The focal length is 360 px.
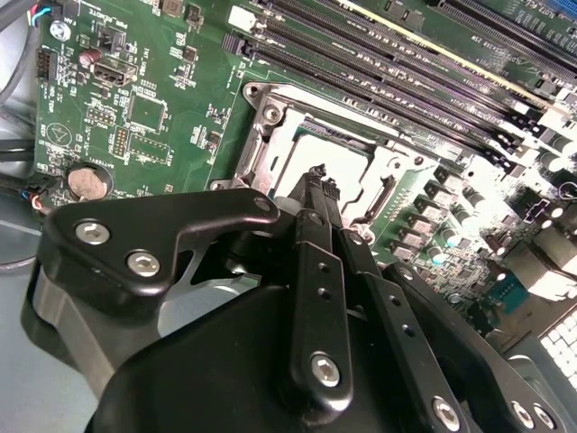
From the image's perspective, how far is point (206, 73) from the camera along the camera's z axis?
16.6cm

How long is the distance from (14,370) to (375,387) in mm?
156

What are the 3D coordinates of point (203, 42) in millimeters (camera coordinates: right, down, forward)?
(-38, -77, 159)

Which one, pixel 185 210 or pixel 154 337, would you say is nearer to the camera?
pixel 154 337

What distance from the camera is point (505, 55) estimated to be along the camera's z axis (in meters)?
0.16

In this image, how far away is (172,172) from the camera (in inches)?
7.60

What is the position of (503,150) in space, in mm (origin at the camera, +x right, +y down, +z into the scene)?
(109, -32, 178)

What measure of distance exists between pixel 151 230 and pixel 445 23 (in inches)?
6.00

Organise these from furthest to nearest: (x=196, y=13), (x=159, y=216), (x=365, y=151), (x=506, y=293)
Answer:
(x=506, y=293) → (x=365, y=151) → (x=196, y=13) → (x=159, y=216)

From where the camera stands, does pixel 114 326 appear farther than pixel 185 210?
No

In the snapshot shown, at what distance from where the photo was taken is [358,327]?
0.292 feet

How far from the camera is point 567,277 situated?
19.8 cm

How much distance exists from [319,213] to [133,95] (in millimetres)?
110

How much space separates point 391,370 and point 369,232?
0.14 meters

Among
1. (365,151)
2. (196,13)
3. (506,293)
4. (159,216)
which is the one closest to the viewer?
(159,216)

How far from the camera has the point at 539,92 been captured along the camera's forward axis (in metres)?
0.17

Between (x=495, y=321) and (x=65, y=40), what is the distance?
0.29 metres

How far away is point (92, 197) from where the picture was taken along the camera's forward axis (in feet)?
0.64

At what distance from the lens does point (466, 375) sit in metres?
0.09

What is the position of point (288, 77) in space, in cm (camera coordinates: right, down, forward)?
(0.0, -6.4, 16.6)

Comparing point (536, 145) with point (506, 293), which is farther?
point (506, 293)

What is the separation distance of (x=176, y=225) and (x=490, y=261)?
0.703 ft

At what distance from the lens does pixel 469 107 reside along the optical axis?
173 millimetres
